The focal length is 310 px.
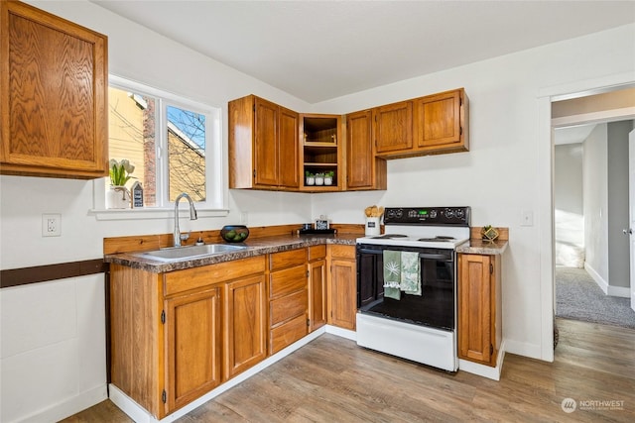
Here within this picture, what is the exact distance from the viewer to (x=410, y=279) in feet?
7.77

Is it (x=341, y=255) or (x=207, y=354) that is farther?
(x=341, y=255)

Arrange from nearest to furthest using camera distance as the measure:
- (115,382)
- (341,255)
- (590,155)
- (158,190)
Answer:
(115,382) < (158,190) < (341,255) < (590,155)

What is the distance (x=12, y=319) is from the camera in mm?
1629

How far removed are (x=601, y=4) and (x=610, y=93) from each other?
1.42m

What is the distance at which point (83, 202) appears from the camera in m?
1.89

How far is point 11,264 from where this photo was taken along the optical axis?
163cm

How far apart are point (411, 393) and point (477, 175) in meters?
1.88

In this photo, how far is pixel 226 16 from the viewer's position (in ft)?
6.75

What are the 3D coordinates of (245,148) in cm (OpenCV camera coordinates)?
(-63, -56, 271)

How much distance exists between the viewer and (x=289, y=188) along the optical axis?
10.2 ft

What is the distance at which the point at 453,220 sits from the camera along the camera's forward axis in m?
2.77

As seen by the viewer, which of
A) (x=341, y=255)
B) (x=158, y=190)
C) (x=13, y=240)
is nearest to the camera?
(x=13, y=240)

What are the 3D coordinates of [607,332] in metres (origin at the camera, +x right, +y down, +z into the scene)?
(2.72, 1.14, 2.89)

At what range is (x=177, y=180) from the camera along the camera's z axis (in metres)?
2.53

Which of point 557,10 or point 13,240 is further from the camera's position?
point 557,10

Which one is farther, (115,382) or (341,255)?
(341,255)

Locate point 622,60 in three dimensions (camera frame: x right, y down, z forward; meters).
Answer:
(2.22, -1.10, 2.24)

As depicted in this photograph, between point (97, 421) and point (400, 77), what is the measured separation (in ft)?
11.6

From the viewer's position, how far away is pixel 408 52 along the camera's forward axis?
2576mm

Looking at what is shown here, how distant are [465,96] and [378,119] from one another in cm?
77

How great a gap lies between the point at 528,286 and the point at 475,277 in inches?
29.7

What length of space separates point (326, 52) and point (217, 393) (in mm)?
2662
